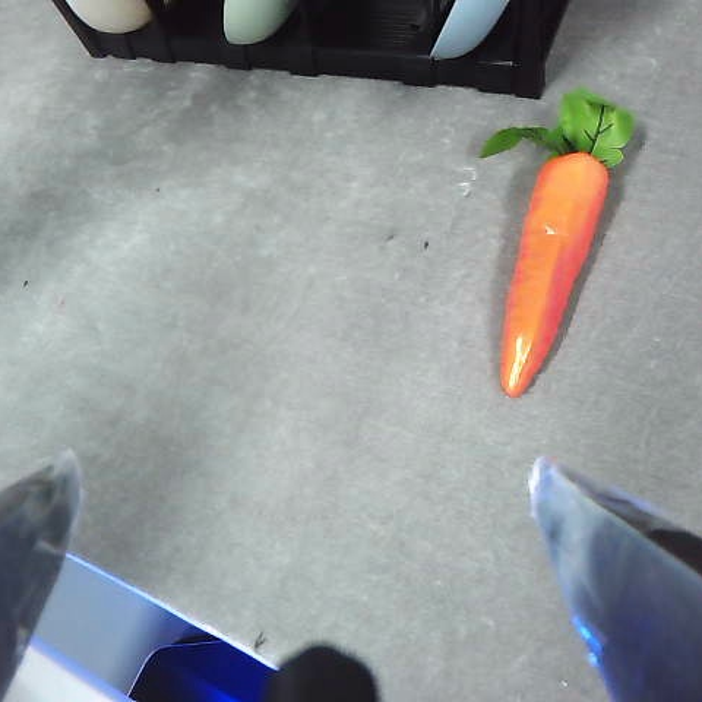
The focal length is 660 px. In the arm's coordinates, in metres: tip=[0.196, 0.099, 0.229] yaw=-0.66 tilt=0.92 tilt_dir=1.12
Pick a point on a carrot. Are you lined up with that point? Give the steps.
Carrot: at (594, 130)
Spot straight below the gripper: (422, 623)
Offset right in the picture ≈ 0.122 m
Offset up in the picture ≈ 0.255 m
Picture right, in the arm's axes = (cos(yaw), sin(yaw)) = (cos(-0.66), sin(-0.66)) = (0.790, -0.613)
Picture up, in the arm's axes = (-sin(yaw), cos(yaw)) = (0.613, 0.790)
Move = offset right × picture right + offset up × picture up = 0.122 × (0.790, -0.613) + 0.255 × (0.613, 0.790) = (0.253, 0.127) m
Target = tip + move = (0.196, 0.099) + (0.253, 0.127) = (0.449, 0.226) m
Length of the move = √(0.253² + 0.127²) = 0.283 m
Lined up (within 0.02 m)? 0.283 ≥ 0.02, so no
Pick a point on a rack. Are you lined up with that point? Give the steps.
Rack: at (337, 37)
Spot straight below the gripper: (422, 623)
Offset right in the picture ≈ -0.030 m
Offset up in the picture ≈ 0.399 m
Picture right, in the arm's axes = (cos(yaw), sin(yaw)) = (cos(-0.66), sin(-0.66)) = (0.790, -0.613)
Picture up, in the arm's axes = (-sin(yaw), cos(yaw)) = (0.613, 0.790)
Move = offset right × picture right + offset up × picture up = -0.030 × (0.790, -0.613) + 0.399 × (0.613, 0.790) = (0.221, 0.334) m
Target = tip + move = (0.196, 0.099) + (0.221, 0.334) = (0.417, 0.433) m
Length of the move = √(0.221² + 0.334²) = 0.400 m
Lined up (within 0.02 m)? 0.400 ≥ 0.02, so no
